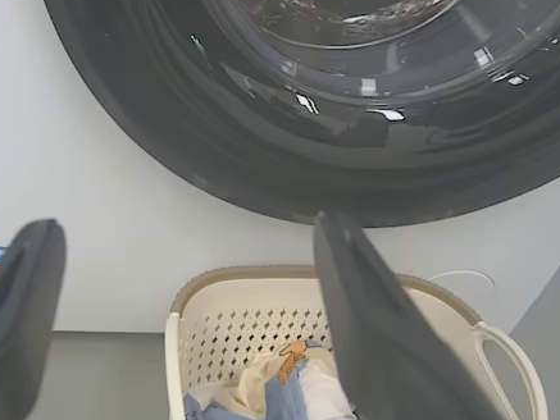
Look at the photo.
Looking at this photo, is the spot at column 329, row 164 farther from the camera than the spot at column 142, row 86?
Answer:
yes
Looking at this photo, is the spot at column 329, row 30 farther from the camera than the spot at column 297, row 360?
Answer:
no
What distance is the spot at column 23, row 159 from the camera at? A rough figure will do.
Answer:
It's 0.45 metres away.
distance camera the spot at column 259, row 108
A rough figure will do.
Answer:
Its depth is about 0.45 metres.
